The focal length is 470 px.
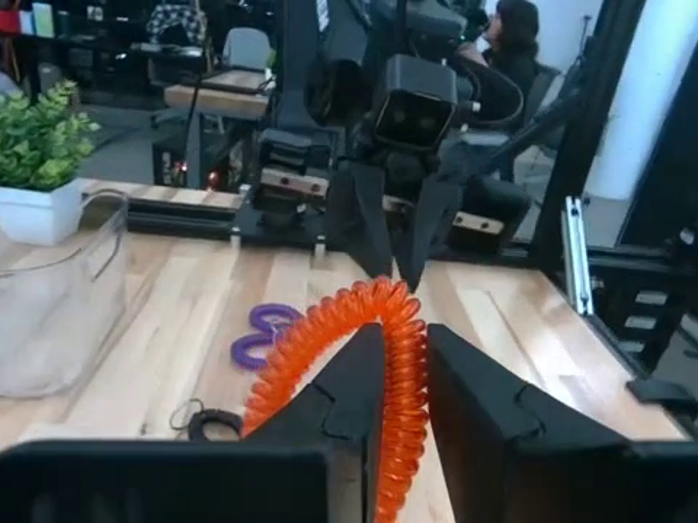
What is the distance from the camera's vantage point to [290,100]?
1.315 feet

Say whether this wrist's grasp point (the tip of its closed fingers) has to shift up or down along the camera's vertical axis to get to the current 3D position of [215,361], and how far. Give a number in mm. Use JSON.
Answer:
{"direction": "down", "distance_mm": 64}

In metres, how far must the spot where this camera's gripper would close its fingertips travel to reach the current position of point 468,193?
0.223

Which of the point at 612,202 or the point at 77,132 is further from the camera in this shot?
the point at 612,202

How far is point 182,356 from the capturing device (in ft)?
1.311

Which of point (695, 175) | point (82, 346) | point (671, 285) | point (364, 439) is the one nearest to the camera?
point (364, 439)

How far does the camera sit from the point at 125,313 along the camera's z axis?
0.447 meters

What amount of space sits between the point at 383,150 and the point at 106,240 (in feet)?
0.759

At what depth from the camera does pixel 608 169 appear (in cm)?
344.1

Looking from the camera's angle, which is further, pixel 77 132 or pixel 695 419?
pixel 77 132

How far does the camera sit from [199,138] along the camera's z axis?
6.141 feet

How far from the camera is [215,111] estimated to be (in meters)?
1.765

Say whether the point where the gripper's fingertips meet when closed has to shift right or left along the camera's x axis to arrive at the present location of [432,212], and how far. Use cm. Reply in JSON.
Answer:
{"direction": "right", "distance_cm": 4.0}

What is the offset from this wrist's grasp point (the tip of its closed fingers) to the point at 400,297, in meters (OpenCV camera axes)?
(-0.001, -0.012, 0.001)

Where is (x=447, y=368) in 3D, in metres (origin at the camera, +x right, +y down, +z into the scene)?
(0.018, 0.019, 0.084)

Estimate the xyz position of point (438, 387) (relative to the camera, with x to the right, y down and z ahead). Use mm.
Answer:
(17, 24, 90)

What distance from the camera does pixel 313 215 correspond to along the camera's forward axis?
654 mm

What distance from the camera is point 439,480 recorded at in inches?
12.32

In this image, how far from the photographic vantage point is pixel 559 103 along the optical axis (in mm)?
566

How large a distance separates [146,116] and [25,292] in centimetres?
437.3

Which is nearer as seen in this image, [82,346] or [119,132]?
[82,346]

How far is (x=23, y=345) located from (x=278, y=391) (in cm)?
36.0

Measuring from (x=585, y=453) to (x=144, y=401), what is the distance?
0.361 m

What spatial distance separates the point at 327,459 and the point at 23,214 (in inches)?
23.74

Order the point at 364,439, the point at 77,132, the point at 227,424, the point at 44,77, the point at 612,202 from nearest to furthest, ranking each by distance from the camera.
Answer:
the point at 364,439
the point at 227,424
the point at 77,132
the point at 612,202
the point at 44,77

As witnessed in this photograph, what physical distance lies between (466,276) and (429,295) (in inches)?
3.27

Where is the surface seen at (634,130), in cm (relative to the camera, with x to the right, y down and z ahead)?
(198.7, -91.5, 319.6)
